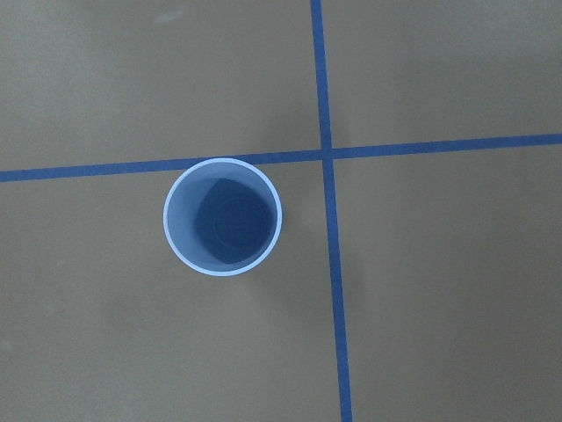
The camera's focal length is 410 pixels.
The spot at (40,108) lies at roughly 16 in from the camera.
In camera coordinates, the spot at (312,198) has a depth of 15 in.
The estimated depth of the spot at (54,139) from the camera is 16 in.
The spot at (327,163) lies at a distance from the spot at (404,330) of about 7 in.
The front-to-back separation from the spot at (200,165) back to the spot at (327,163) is 6 in.
